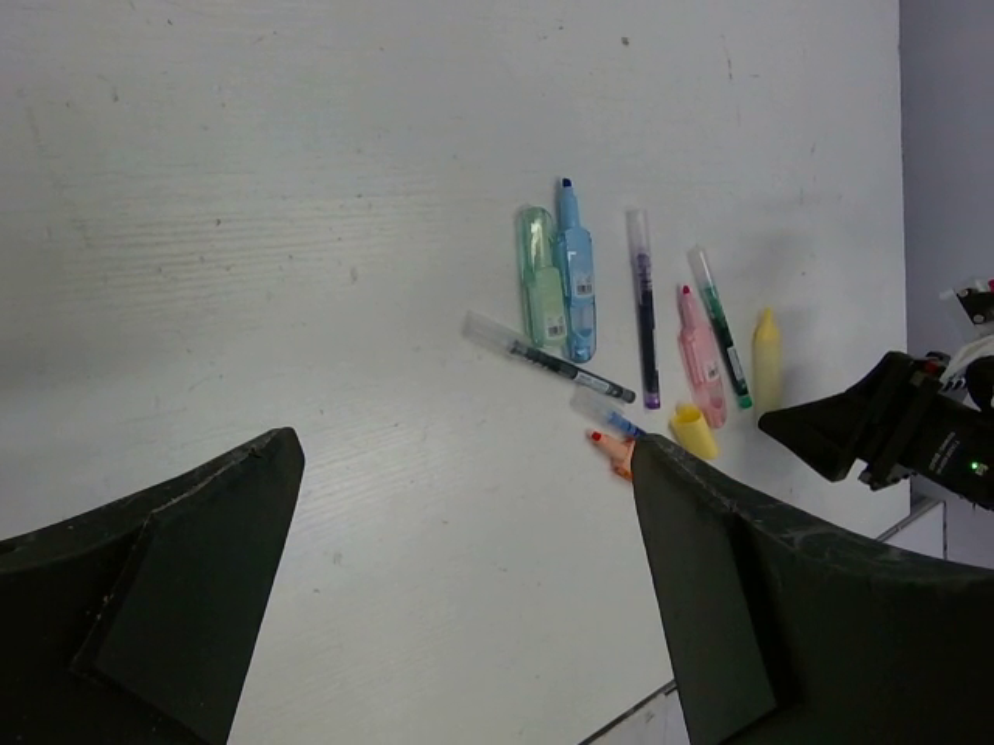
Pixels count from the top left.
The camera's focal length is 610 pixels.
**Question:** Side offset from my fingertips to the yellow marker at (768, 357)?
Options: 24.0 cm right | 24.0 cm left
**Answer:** 24.0 cm right

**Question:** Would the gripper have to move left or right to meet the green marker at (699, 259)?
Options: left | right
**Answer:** right

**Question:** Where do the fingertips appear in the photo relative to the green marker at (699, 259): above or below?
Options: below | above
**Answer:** below

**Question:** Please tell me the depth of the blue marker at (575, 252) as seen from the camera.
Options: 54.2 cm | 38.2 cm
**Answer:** 38.2 cm

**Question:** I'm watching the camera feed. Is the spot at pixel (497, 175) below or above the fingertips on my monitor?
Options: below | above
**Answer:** above

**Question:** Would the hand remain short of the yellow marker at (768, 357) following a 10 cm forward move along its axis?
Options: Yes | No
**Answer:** Yes

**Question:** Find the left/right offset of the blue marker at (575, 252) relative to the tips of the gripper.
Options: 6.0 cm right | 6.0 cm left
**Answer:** 6.0 cm right

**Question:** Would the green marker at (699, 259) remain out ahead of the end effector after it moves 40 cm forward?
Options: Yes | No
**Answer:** No

